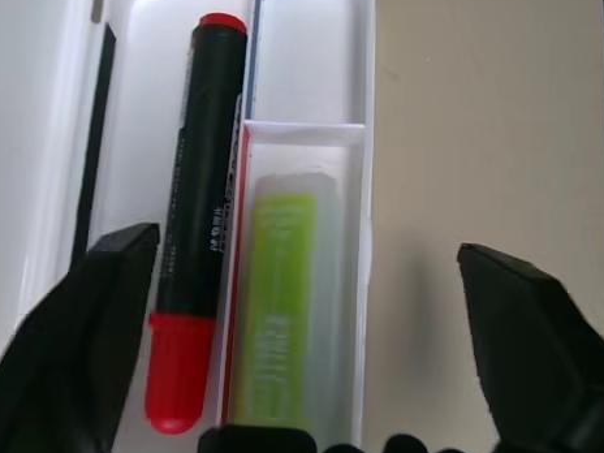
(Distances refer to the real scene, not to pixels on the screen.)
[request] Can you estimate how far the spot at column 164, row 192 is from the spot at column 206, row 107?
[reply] ~0.030 metres
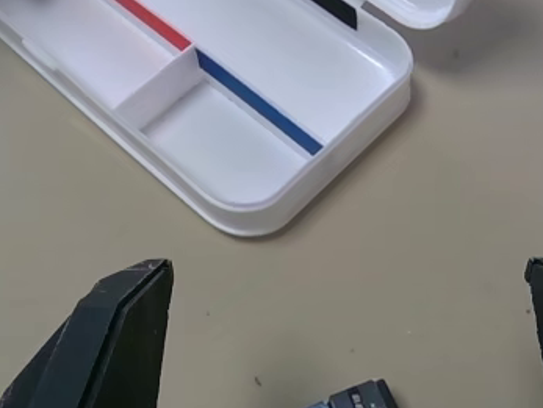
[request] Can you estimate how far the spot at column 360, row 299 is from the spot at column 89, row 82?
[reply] ~0.120 metres
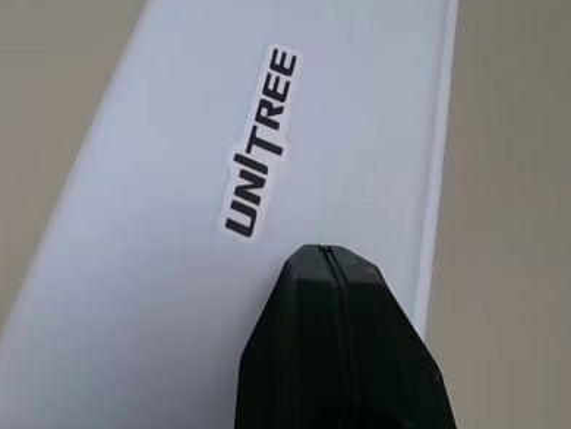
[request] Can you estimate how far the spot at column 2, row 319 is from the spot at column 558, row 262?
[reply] ~0.140 metres
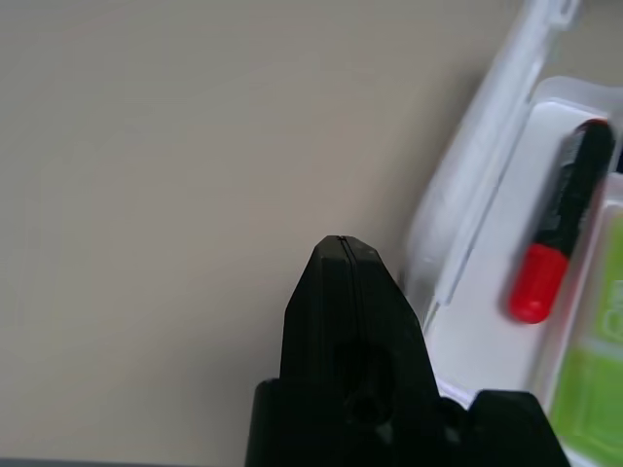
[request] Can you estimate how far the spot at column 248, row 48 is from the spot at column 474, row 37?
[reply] ~0.165 metres
